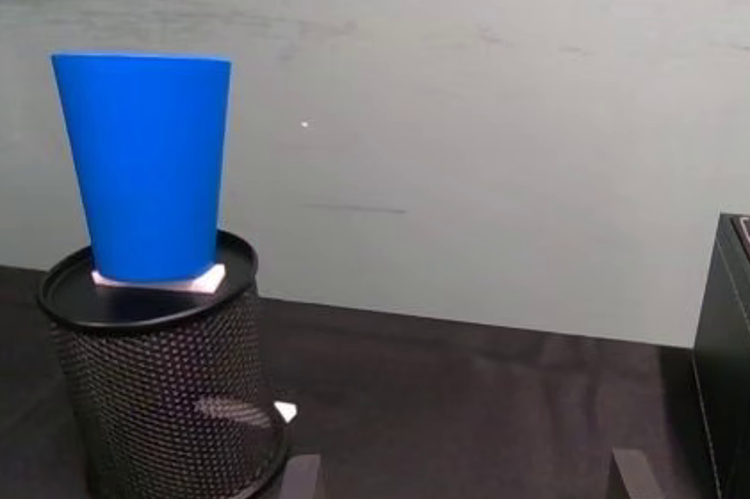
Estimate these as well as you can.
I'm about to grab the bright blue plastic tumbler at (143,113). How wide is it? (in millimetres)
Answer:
50mm
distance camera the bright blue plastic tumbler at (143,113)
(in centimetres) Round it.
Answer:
23cm
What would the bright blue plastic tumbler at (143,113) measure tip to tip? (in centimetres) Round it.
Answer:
8cm
